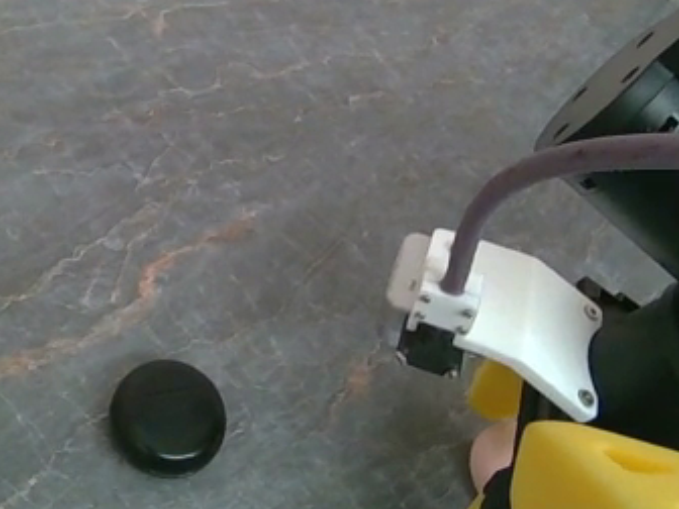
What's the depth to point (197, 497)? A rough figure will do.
~0.33m
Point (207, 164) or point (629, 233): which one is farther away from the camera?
point (207, 164)
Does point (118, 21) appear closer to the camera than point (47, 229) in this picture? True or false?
false
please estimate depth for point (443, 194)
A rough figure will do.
~0.52m
